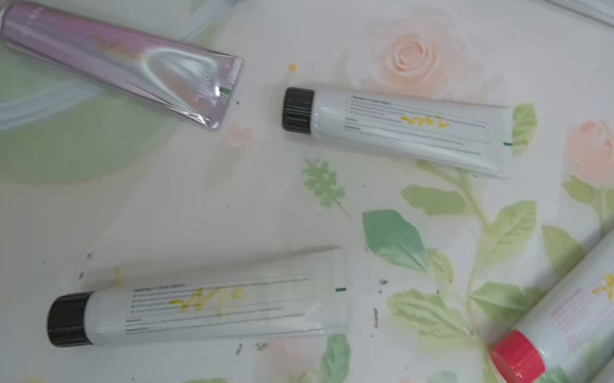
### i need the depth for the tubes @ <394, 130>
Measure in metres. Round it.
0.27m.

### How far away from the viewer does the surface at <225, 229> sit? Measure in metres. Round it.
0.29m.

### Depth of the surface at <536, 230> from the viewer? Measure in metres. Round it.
0.26m.

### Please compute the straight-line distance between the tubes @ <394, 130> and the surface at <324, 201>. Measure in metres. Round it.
0.06m.

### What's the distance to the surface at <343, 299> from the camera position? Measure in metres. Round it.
0.26m.

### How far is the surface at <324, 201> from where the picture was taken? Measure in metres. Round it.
0.28m.

